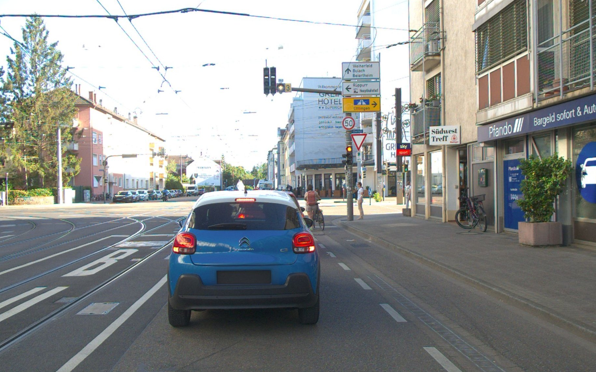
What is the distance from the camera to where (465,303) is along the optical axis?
699 cm

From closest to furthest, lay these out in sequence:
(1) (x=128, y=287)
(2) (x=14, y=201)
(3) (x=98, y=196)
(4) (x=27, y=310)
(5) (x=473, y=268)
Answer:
(4) (x=27, y=310), (1) (x=128, y=287), (5) (x=473, y=268), (2) (x=14, y=201), (3) (x=98, y=196)

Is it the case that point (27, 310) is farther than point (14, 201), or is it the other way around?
point (14, 201)

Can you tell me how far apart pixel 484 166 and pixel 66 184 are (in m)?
63.7

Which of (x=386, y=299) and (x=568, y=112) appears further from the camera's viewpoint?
(x=568, y=112)

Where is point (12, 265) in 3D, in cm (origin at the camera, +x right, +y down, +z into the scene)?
(-582, 154, 1084)

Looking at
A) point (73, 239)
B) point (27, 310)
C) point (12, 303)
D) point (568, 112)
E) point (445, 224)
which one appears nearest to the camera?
point (27, 310)

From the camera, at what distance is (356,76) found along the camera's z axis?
23.2 metres

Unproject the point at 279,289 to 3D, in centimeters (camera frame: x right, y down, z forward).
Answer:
(-19, 103, 547)

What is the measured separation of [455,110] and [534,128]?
6204 millimetres

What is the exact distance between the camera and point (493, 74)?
1384 cm

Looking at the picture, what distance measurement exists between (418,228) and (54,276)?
37.0 ft

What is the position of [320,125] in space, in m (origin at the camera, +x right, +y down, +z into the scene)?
(3.16, -8.11, 74.22)

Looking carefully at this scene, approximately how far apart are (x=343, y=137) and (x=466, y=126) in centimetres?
5758

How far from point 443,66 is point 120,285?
14400mm

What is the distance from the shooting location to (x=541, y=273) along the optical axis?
27.2ft

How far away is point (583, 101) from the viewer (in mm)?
10135

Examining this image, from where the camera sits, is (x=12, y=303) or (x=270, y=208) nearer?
(x=270, y=208)

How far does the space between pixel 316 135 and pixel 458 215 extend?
2297 inches

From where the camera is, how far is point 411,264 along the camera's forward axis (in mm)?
10552

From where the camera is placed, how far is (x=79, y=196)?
6406 centimetres

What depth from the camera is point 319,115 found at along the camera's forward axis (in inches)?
2921

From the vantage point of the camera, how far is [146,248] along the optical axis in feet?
44.4
